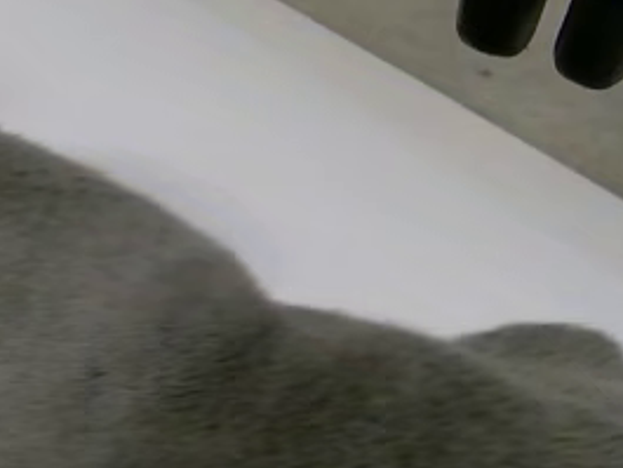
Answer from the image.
Along the optical axis, pixel [299, 57] lies beyond pixel [85, 78] by 13 centimeters.
The actual distance between pixel [299, 57] and pixel [97, 5] is close to 18 centimeters.
The distance from the camera to pixel [102, 74] is 71 centimeters.
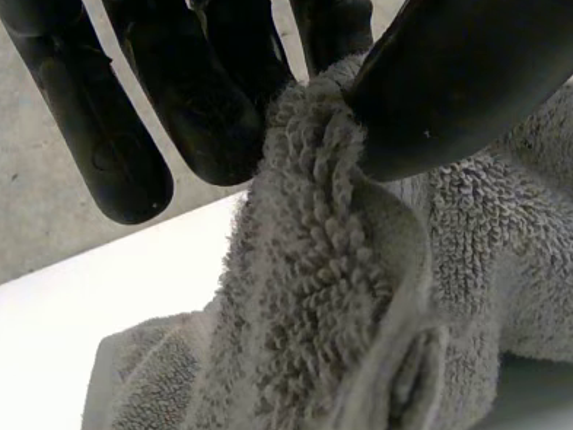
Along the optical axis, pixel [31, 142] lies beyond pixel [91, 346] by 12 centimeters.
The actual distance between pixel [72, 397] and pixel [31, 142] is close to 29 centimeters.
The distance from the camera to pixel [72, 397] is 42 centimeters.
